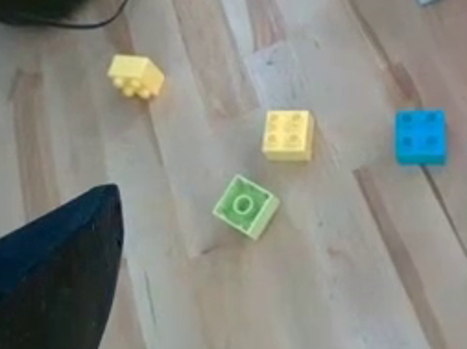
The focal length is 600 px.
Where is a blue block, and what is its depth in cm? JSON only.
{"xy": [419, 126], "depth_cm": 40.1}
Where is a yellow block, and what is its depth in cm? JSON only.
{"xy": [288, 137], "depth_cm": 42.6}
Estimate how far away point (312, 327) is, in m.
0.38
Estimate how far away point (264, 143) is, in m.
0.43
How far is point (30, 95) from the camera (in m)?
0.54
